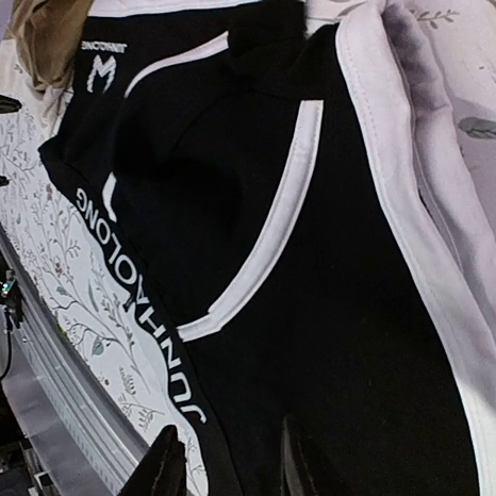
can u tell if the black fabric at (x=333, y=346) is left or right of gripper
right
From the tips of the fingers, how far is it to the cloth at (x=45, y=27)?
approx. 33 cm
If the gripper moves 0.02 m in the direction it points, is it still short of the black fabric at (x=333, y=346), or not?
yes
